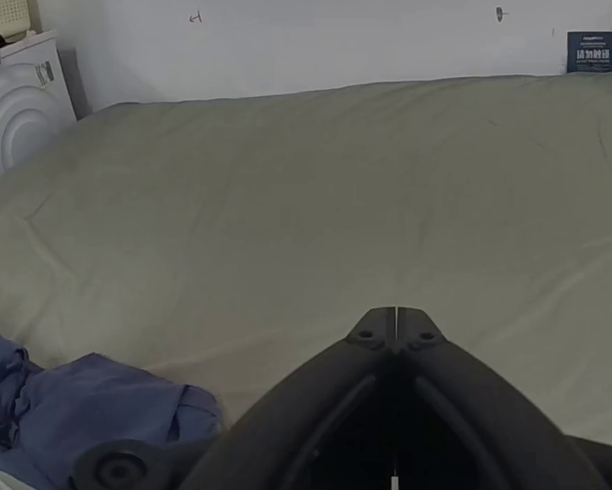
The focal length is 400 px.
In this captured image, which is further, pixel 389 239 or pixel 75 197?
pixel 75 197

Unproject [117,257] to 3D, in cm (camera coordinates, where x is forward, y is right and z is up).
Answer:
(57.1, -28.2, -3.2)

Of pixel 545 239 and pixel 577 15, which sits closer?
pixel 545 239

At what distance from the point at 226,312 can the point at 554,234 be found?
1.308 ft

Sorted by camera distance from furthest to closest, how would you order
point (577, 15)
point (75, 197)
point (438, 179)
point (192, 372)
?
point (577, 15) > point (75, 197) > point (438, 179) > point (192, 372)

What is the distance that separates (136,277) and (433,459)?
1.694ft

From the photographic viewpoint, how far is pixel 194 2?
1.102 meters

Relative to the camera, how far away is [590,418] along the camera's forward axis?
0.835ft

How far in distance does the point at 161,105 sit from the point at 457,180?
1.011 m

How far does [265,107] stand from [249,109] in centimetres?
4.6

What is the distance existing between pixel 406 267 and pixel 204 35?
109.3 cm

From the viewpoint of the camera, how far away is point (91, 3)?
1192 millimetres

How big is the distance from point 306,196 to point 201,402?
355 mm

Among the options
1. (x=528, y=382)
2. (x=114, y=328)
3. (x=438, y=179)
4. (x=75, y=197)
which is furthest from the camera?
(x=75, y=197)

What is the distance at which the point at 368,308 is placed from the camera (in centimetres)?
41.7

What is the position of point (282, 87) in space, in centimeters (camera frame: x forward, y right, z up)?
(120.4, -8.6, 49.2)

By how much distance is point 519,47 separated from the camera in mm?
928

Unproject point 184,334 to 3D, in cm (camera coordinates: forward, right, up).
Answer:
(43.7, -13.7, -10.3)

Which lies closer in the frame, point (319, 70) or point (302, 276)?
point (302, 276)

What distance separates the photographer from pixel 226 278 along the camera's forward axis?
19.65 inches

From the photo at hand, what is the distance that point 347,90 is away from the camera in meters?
1.028

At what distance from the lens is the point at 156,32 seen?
3.938 feet

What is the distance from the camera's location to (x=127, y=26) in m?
1.213
